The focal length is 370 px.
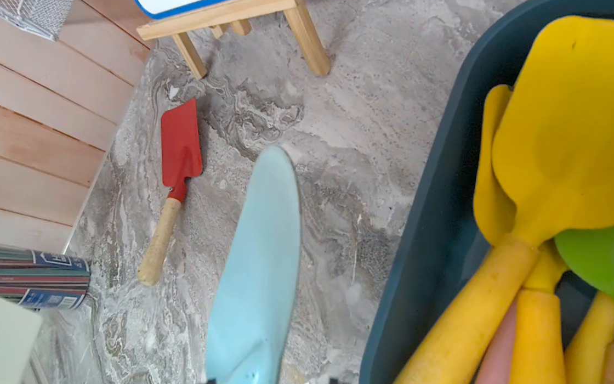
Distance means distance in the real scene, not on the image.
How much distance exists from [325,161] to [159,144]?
256 mm

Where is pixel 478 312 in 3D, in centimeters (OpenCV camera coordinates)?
(8.0, 5.3, 18.2)

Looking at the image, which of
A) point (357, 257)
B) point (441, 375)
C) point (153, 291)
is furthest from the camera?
point (153, 291)

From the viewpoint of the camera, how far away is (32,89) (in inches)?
20.20

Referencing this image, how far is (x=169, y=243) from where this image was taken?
0.40 m

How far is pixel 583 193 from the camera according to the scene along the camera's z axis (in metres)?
0.18

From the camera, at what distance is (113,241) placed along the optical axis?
0.46 metres

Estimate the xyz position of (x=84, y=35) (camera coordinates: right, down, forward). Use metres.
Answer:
(-0.347, -0.226, 0.541)

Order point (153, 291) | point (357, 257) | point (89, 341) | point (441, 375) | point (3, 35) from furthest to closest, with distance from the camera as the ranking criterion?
point (3, 35) → point (89, 341) → point (153, 291) → point (357, 257) → point (441, 375)

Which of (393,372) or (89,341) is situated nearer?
(393,372)

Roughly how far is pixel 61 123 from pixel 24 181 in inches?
3.99

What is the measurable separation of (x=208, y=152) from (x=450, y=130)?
27.9cm

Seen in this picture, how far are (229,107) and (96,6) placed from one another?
0.33 meters

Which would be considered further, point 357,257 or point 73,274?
point 73,274

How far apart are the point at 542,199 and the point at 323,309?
0.524 ft

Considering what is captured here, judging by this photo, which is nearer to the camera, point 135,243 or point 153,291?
point 153,291

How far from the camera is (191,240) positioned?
38.1cm

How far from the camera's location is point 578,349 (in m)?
0.18

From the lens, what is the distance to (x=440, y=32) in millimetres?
295

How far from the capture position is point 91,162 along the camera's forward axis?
1.971 feet

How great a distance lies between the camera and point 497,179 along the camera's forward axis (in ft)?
0.67

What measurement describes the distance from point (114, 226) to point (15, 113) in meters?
0.23

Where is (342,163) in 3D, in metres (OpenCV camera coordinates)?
(0.027, -0.022, 0.309)
